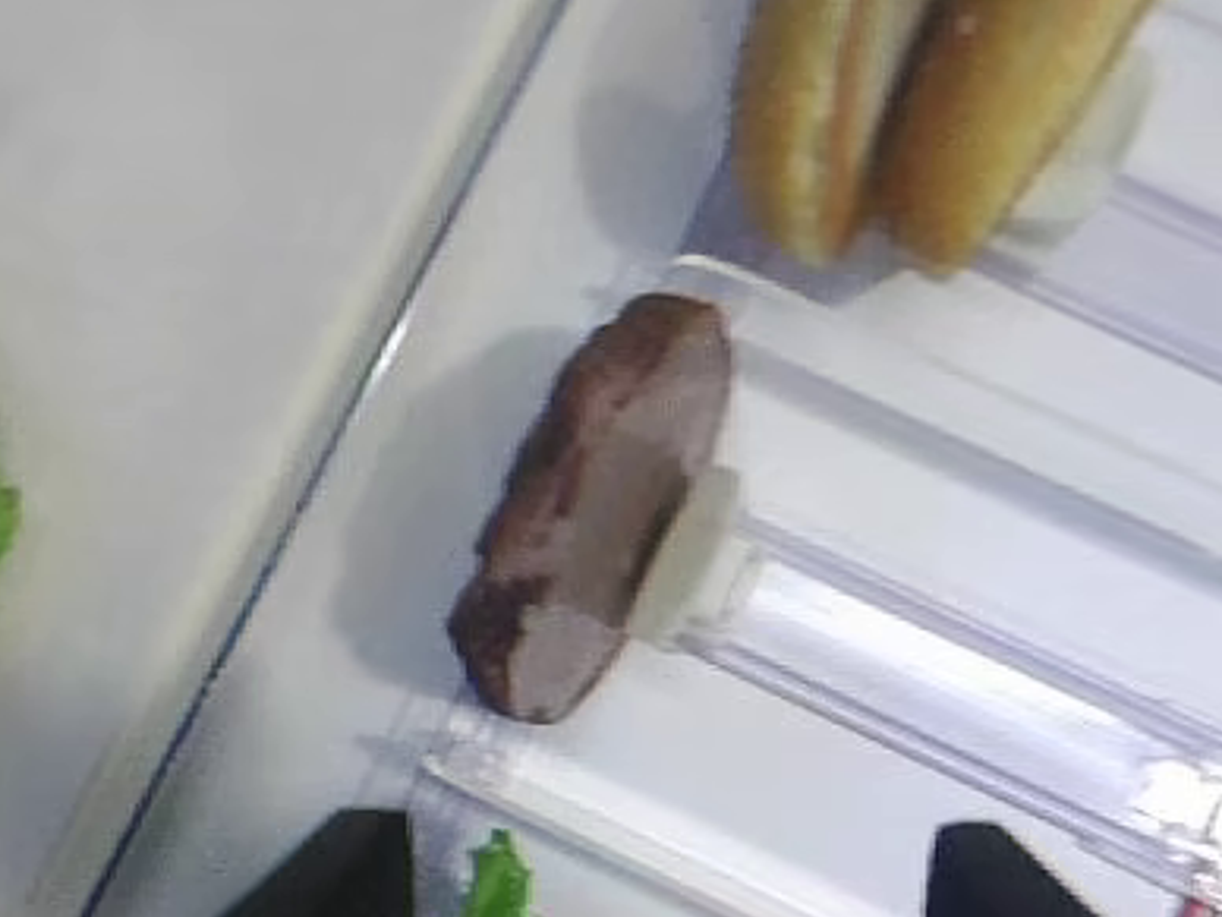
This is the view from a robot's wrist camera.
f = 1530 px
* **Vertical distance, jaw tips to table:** 234 mm
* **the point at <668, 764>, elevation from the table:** 0 mm
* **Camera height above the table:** 358 mm
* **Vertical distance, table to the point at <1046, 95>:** 89 mm
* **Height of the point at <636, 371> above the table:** 84 mm
